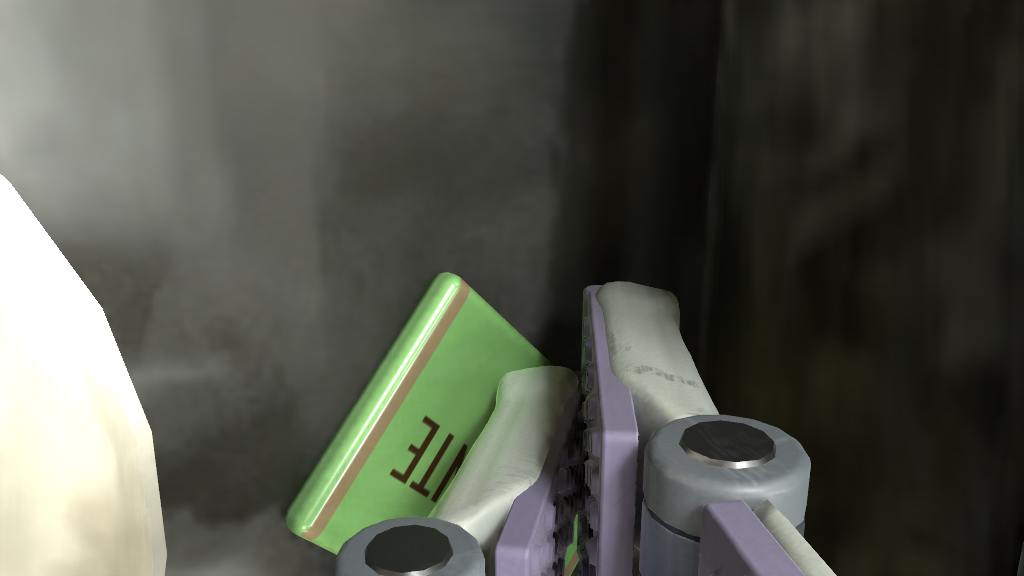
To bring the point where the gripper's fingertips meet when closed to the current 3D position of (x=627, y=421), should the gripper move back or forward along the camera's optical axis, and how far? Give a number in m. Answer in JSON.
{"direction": "back", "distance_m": 0.035}

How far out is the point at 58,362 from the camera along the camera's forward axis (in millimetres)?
63

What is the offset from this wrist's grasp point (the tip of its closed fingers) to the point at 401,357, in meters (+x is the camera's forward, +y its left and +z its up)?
(-0.003, 0.023, 0.016)

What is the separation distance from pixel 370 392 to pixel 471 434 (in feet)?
0.063

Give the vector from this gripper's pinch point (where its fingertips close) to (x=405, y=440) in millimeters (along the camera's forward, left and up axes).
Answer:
(-1, 22, 5)

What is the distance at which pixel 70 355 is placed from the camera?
0.062 m

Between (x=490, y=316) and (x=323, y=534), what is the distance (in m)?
0.037

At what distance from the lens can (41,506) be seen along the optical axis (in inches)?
2.81

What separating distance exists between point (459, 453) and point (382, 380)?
19 millimetres

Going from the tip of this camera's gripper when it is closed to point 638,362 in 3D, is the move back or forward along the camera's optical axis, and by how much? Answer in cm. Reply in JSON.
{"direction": "back", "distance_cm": 2.2}

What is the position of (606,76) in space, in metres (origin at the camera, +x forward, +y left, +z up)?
(0.146, -0.015, 0.033)

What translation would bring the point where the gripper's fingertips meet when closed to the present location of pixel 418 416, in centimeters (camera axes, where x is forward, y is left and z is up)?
(0.0, 2.1, 0.8)

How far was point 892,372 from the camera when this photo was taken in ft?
0.507

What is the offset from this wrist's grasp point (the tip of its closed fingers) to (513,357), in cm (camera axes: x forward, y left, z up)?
(1.0, 0.8, 1.5)

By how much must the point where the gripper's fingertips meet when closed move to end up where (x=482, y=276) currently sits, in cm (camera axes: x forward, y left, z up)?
(0.9, 1.2, 2.7)

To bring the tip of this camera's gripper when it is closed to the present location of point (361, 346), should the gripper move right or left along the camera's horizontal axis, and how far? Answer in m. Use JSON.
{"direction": "left", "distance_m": 0.028}

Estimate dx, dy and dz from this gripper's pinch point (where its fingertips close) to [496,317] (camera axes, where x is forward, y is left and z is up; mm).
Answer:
(6, 10, 21)

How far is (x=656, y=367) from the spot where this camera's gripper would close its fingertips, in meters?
0.029

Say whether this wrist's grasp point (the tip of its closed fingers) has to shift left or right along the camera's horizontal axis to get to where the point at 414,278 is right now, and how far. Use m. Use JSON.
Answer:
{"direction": "left", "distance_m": 0.021}

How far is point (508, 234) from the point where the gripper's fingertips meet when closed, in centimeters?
3.6
